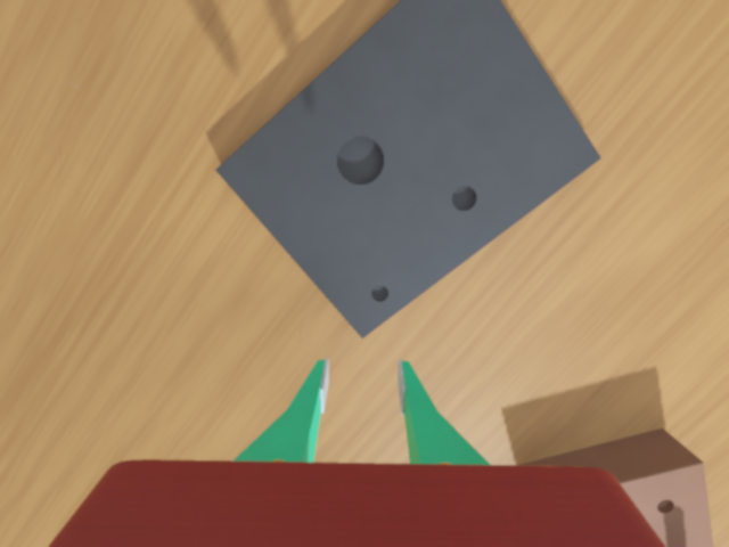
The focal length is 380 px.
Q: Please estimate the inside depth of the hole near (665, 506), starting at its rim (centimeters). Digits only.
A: 0.4
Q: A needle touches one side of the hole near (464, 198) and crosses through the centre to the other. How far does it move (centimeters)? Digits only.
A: 1.3
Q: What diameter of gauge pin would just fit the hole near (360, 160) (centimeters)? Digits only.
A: 2.4
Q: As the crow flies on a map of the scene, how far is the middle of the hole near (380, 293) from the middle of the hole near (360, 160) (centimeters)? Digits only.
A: 7.2
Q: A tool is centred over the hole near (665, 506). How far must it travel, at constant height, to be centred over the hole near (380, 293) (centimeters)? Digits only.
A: 21.1
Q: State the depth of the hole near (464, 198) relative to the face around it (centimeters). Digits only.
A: 0.6
